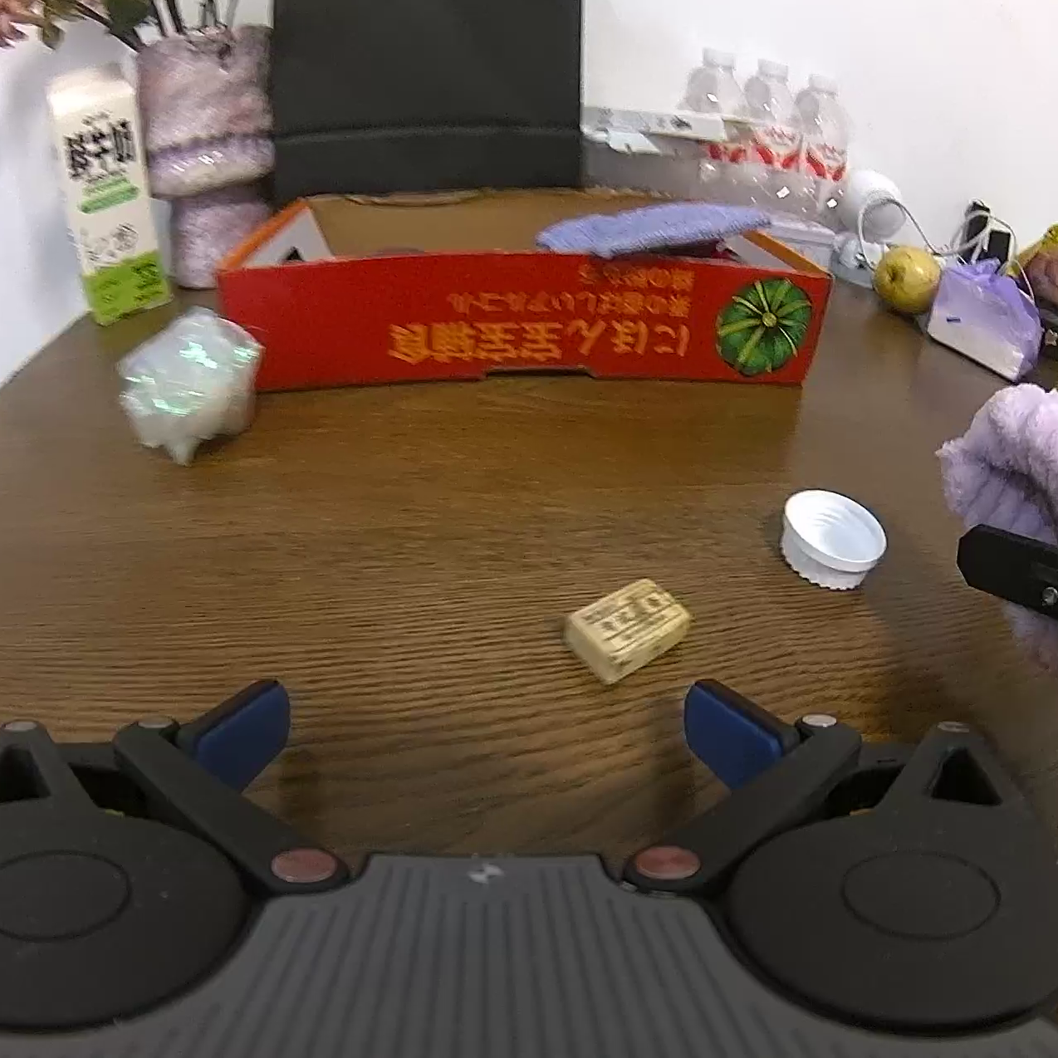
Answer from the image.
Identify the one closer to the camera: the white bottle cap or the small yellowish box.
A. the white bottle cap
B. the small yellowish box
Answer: B. the small yellowish box
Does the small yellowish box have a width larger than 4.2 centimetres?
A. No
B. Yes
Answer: A. No
